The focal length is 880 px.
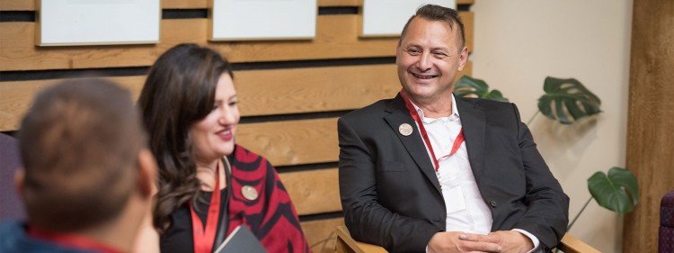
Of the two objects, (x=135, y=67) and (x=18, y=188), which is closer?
(x=18, y=188)

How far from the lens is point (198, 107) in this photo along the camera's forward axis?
2.34 m

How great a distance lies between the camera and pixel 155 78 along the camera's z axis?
2342 mm

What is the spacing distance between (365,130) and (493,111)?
0.54 meters

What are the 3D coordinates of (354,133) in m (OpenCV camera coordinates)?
(0.06, 0.03, 3.14)

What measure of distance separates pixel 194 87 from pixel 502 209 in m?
1.30

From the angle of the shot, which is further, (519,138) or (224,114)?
(519,138)

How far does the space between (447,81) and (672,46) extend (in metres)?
1.42

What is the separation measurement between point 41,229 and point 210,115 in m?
1.36

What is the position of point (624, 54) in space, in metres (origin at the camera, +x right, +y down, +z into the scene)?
(1.43, -0.36, 4.39)

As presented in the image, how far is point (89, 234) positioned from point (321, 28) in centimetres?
326

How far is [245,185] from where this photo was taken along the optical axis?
2553 mm

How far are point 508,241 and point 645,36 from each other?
5.57 ft

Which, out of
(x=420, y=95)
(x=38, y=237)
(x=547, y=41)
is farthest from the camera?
(x=547, y=41)

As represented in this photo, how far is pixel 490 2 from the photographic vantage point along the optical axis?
4598 millimetres

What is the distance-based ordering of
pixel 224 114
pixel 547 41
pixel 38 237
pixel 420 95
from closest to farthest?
pixel 38 237, pixel 224 114, pixel 420 95, pixel 547 41

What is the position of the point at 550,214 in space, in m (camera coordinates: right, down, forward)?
(0.76, 0.31, 3.13)

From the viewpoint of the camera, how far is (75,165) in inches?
39.0

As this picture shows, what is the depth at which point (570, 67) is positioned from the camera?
4520 mm

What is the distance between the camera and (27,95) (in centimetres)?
360

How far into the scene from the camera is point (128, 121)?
40.3 inches

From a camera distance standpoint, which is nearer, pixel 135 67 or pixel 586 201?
pixel 135 67

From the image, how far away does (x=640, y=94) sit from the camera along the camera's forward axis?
4.23 metres
